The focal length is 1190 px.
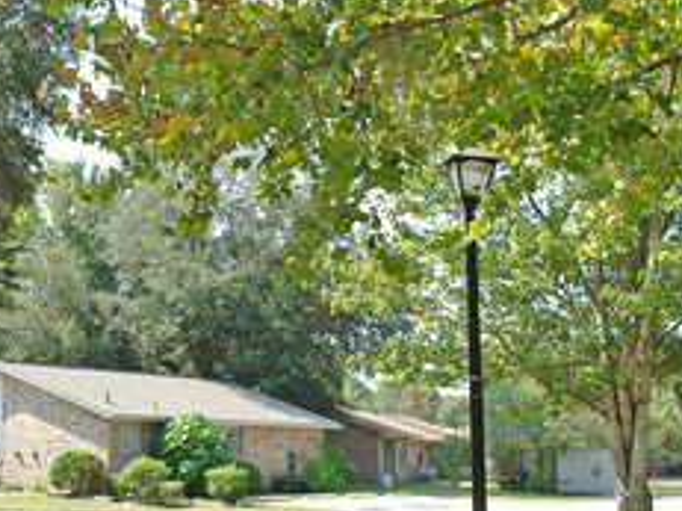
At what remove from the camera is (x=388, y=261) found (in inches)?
311

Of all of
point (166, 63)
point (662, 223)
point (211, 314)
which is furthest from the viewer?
point (211, 314)

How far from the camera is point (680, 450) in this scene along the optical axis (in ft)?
227

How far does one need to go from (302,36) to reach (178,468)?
103 ft

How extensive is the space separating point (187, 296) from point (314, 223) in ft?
149

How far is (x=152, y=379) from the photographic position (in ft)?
147

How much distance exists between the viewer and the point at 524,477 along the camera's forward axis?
52041mm

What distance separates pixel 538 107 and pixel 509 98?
21 centimetres

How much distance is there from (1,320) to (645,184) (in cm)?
4546

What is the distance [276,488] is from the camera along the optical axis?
4305cm

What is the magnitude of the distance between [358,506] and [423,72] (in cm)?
2950

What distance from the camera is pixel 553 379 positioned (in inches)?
807

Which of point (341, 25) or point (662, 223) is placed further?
point (662, 223)

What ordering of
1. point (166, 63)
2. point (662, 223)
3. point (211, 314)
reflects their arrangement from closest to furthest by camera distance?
point (166, 63) < point (662, 223) < point (211, 314)

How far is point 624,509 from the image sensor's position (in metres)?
21.3

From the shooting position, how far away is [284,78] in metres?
7.18

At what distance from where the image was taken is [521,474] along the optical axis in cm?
5226

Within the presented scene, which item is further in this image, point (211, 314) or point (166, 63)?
point (211, 314)

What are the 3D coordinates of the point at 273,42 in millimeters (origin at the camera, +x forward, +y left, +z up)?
(7298, 419, 1269)

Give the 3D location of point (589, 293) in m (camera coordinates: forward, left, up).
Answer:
(21.09, -4.28, -0.69)

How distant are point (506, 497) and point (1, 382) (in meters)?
19.5

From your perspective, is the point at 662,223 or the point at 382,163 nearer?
the point at 382,163

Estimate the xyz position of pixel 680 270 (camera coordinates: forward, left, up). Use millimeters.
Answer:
(18330, -5053, -252)
